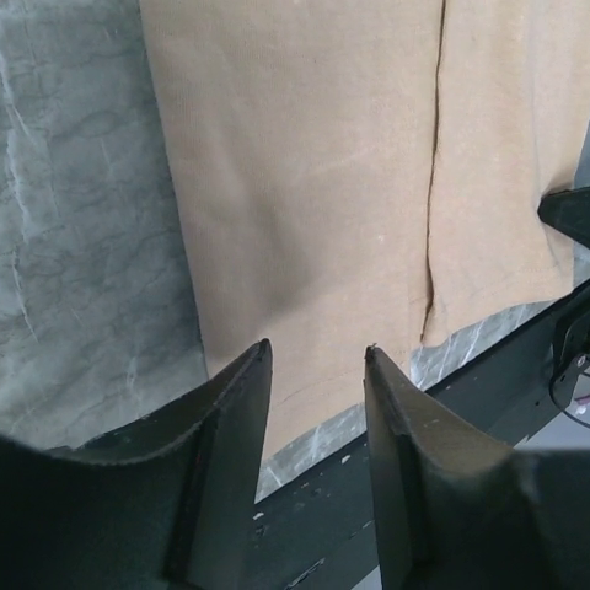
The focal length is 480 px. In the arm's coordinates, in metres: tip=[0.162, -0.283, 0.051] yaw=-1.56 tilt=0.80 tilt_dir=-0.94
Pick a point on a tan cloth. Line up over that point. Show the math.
Tan cloth: at (304, 123)
Going straight down, the gripper lands at: (254, 311)
Error right in the image ≈ 0.024 m
Error up in the image ≈ 0.064 m
Image right, in the arm's axes = (cos(yaw), sin(yaw)) = (cos(-1.56), sin(-1.56)) = (0.011, -1.000)
Image up, in the arm's axes = (-sin(yaw), cos(yaw)) = (1.000, 0.011)
Move = error right × image right + error up × image up = 0.024 × (0.011, -1.000) + 0.064 × (1.000, 0.011) = (0.064, -0.023) m
Target = tip + move = (0.162, -0.283) + (0.064, -0.023) = (0.226, -0.306) m
Length of the move = √(0.064² + (-0.023)²) = 0.068 m
Lined up to begin with (within 0.02 m)? 0.068 ≥ 0.02, so no
